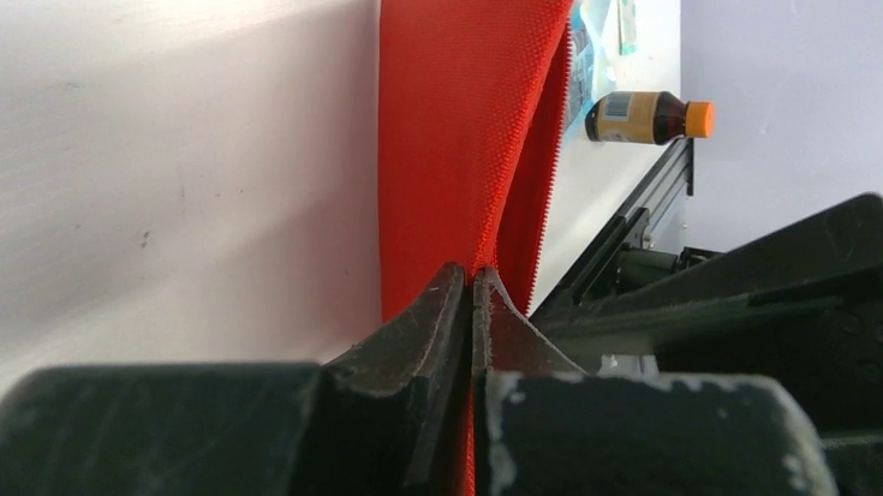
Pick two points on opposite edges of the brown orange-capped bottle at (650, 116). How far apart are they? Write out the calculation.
Physical size ≈ 4.3 cm
Edges: (650, 91), (650, 144)
Size in the image = 144 - 91 = 53 px
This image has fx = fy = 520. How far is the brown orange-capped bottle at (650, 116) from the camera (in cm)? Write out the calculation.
Distance from the camera = focal length × physical size / size in the image = 520 × 4.3 / 53 = 42.2 cm
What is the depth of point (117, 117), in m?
0.158
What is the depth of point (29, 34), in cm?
13.9
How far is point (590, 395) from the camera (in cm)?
3.2
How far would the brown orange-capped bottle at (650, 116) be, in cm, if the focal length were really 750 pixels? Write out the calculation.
Distance from the camera = focal length × physical size / size in the image = 750 × 4.3 / 53 = 60.8 cm
